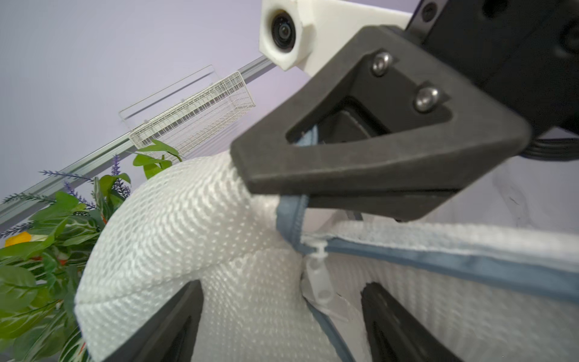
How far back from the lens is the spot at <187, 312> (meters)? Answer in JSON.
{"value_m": 0.08}
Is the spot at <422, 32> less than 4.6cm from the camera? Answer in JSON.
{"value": false}
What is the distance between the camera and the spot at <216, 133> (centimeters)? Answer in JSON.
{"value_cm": 61}
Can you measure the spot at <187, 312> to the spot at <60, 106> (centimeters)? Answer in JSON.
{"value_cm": 60}
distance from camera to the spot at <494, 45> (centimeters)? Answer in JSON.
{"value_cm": 6}
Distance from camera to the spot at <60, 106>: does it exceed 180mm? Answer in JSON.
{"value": true}
